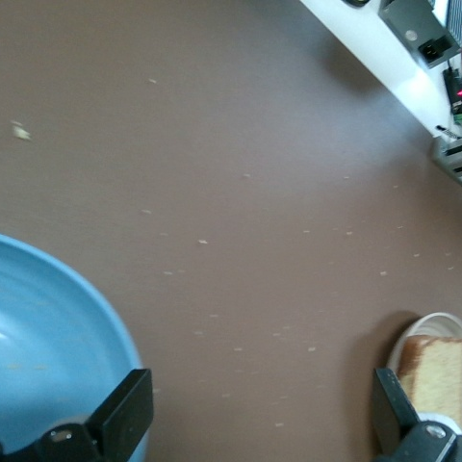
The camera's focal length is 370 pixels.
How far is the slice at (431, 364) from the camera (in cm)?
34.1
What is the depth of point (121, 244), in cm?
23.2
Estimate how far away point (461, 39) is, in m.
0.52
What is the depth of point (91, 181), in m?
0.23
